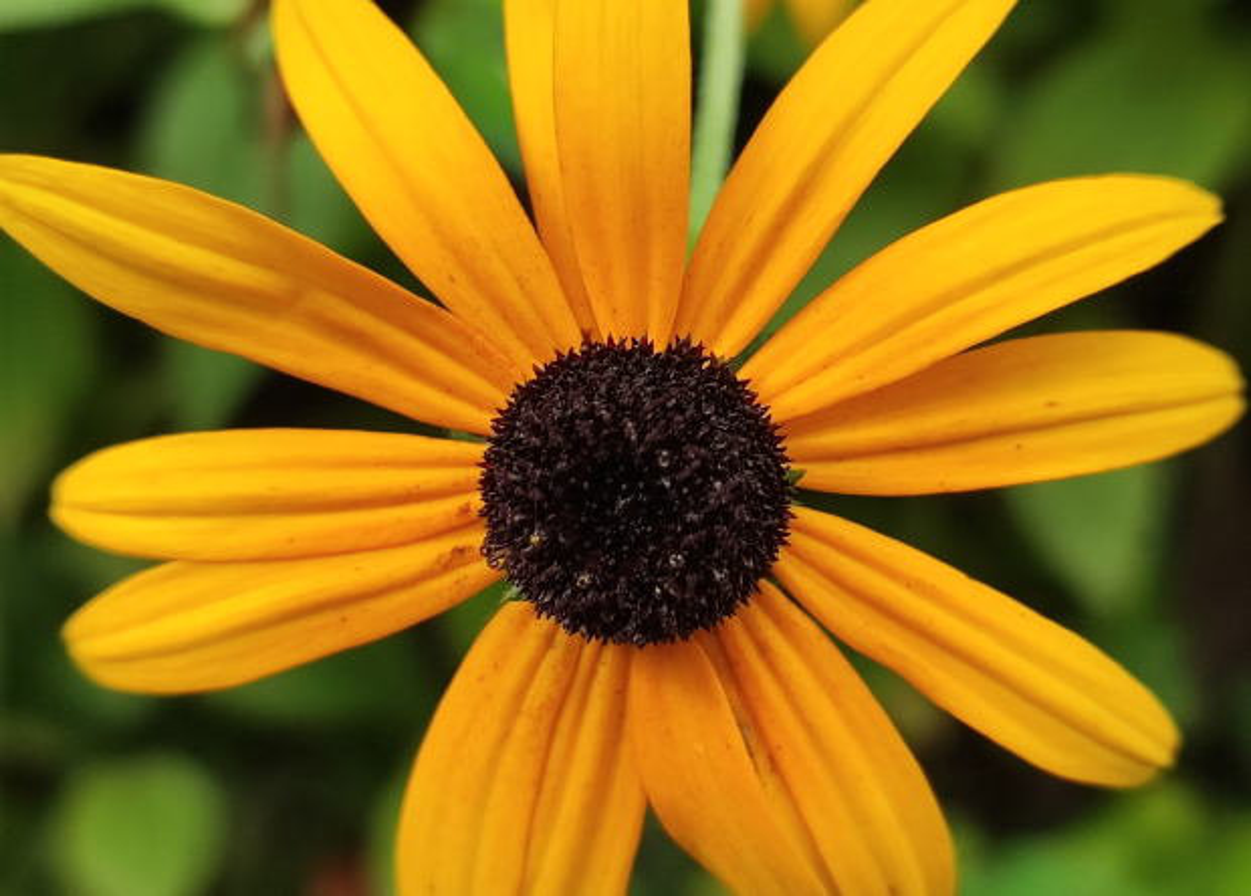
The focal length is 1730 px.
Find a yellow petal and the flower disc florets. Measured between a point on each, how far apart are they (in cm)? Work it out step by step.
Yellow petal: pixel (973, 281), depth ≈ 9.0 cm
Flower disc florets: pixel (636, 491), depth ≈ 9.3 cm
Gap in the image plane ≈ 2.1 cm
Depth gap = 9.3 − 9.0 = 0.3 cm
Total distance = √(gap in the image plane² + depth gap²) = √(2.1² + 0.3²) = 2.1 cm
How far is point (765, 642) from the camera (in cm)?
9.9
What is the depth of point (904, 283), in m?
0.09
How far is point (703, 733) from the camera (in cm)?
9.6
